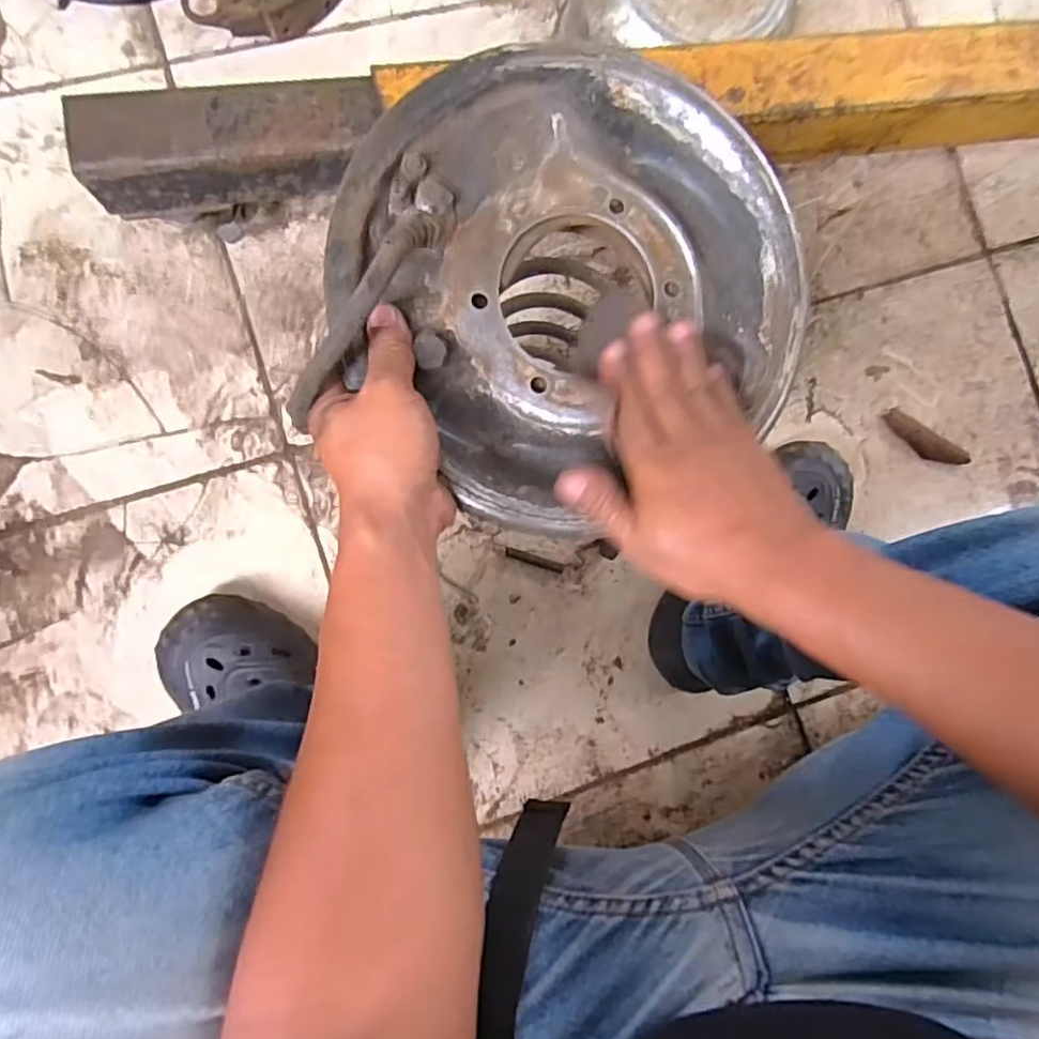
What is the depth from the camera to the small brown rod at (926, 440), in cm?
75.7
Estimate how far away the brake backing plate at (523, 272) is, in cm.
37.8
